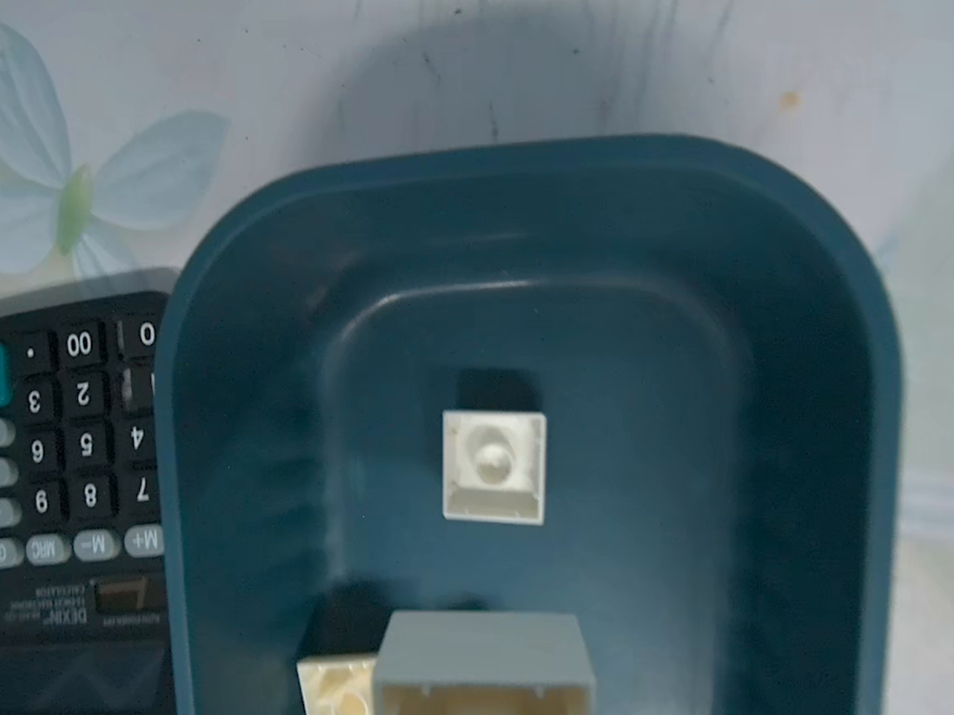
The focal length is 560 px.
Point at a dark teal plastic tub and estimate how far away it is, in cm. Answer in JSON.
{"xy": [636, 287], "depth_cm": 17.3}
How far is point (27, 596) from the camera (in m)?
0.204
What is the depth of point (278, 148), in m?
0.194
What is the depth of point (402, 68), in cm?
18.3
